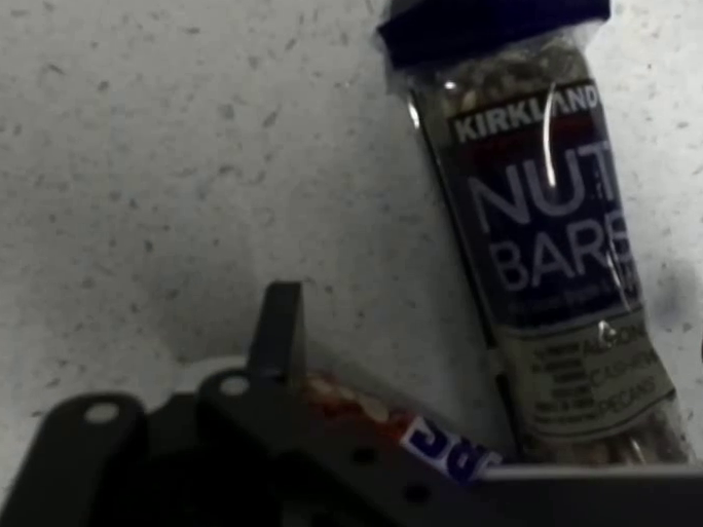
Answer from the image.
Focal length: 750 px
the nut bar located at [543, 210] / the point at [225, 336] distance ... 80 mm
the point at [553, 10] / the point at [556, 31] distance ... 4 mm
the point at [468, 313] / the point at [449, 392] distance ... 20 mm
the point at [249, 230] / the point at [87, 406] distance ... 70 mm
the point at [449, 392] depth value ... 178 mm
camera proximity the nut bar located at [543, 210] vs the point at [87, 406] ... the point at [87, 406]
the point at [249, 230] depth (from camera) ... 173 mm
